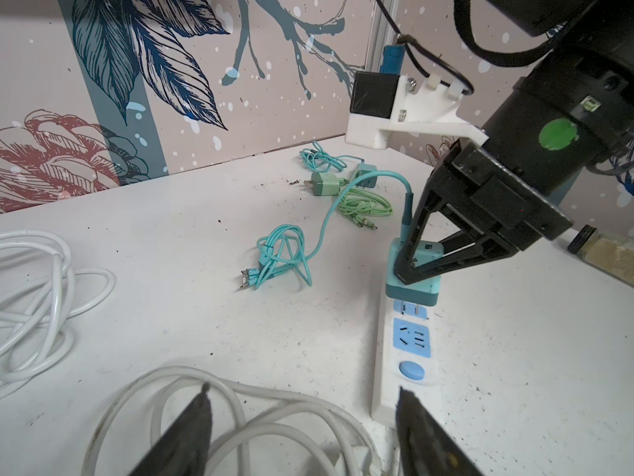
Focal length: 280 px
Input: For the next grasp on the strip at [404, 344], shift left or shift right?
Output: right
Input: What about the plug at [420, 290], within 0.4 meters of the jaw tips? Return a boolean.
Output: true
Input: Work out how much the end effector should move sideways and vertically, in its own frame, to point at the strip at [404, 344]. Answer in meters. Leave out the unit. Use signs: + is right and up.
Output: [0.098, -0.108]
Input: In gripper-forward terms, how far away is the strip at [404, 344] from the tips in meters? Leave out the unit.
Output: 0.130
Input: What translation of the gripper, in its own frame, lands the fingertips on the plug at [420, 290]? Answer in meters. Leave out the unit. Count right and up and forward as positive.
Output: [0.097, -0.045, 0.121]
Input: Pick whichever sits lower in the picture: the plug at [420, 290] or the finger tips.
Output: the finger tips
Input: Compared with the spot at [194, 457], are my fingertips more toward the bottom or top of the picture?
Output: top
